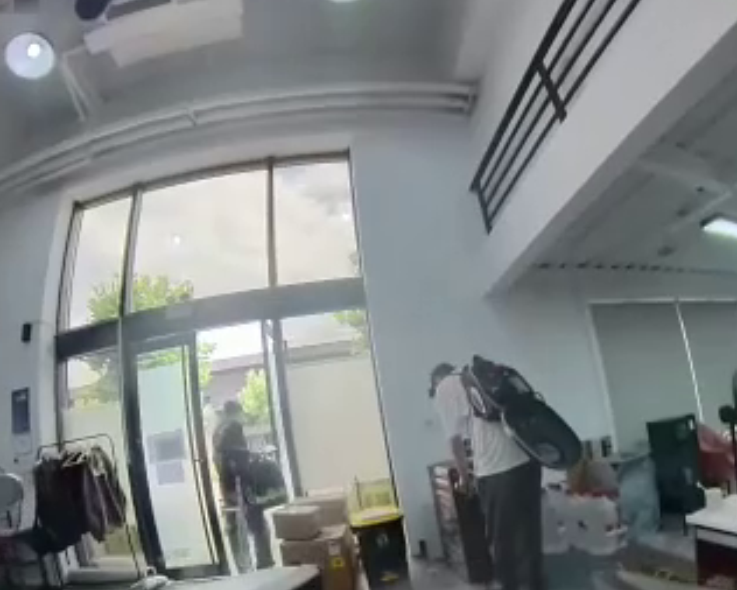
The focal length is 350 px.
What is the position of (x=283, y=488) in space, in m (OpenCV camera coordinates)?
(-0.875, 1.750, 2.991)

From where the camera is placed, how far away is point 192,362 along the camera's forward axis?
3.451m

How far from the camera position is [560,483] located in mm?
2632

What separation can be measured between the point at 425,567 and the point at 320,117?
4739mm

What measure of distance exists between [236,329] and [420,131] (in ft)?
10.030

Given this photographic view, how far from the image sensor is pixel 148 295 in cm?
380.3

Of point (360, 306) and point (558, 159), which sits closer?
point (558, 159)

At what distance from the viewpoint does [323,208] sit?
13.723 ft

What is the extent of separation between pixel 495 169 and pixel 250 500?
396.7cm

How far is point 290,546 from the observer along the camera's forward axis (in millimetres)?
2071

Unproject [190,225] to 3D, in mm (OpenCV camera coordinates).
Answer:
(-2035, -859, 4121)

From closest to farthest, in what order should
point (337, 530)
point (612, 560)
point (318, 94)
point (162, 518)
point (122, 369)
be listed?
point (612, 560)
point (337, 530)
point (162, 518)
point (122, 369)
point (318, 94)

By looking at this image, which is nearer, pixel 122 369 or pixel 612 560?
pixel 612 560

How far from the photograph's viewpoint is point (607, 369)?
3.259 metres

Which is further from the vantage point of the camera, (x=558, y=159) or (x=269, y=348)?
(x=269, y=348)

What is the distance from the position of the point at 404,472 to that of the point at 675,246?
11.762 ft

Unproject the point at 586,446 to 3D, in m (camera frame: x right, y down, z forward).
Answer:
(2.158, 1.426, 2.811)

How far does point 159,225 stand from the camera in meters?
4.141

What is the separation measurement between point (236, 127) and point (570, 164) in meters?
3.645

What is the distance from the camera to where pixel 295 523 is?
87.51 inches

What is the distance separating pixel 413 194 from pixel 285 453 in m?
2.968

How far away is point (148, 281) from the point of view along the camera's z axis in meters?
3.867

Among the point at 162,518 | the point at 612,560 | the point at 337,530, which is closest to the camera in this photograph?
the point at 612,560
